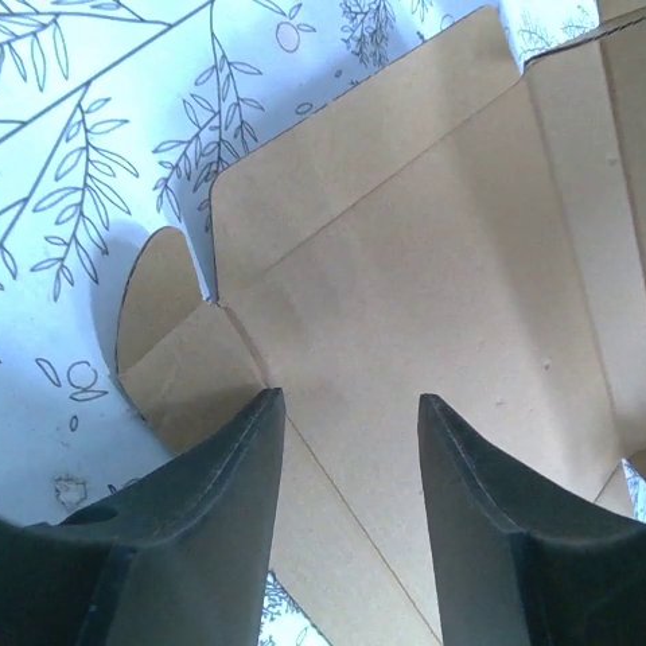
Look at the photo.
Operator: What left-right shift would put the TCP in line with the paper box seen at (x=594, y=245)? (in millimeters)
Robot: right by 98 mm
Operator: How far must I push the gripper forward so the fingertips line up with the paper box seen at (x=594, y=245)? (in millimeters)
Robot: around 97 mm
